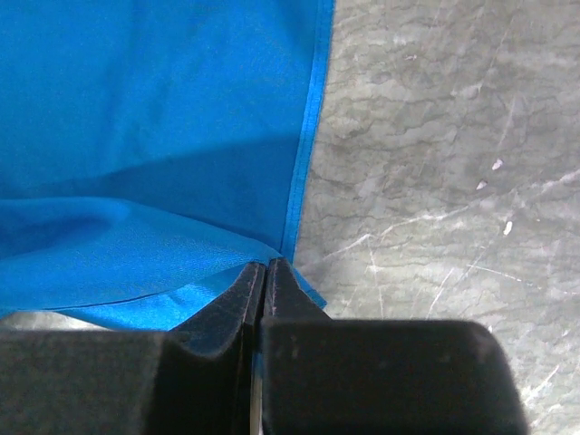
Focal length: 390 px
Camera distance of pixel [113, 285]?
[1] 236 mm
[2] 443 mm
1
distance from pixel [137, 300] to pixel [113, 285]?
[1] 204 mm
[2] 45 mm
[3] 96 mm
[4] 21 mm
4
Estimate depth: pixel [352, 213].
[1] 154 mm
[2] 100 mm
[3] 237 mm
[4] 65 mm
3
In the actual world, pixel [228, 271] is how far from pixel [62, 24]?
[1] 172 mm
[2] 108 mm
1
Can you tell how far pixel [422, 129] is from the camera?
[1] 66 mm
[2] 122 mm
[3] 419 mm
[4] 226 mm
4
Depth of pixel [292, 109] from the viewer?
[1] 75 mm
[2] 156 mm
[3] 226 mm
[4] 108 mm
3
